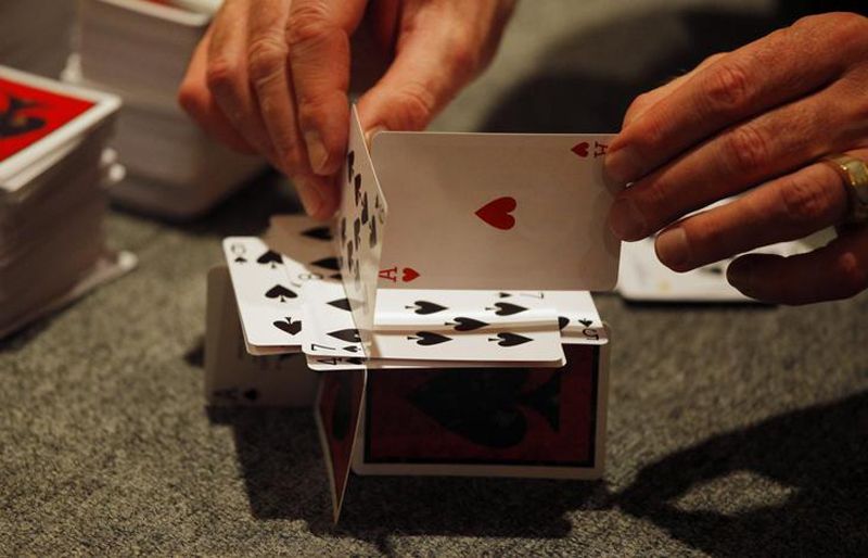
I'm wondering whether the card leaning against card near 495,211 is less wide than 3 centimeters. no
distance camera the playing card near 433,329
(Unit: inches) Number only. 23.1
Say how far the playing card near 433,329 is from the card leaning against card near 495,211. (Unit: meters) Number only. 0.047
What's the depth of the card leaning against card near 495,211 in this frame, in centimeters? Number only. 58.3
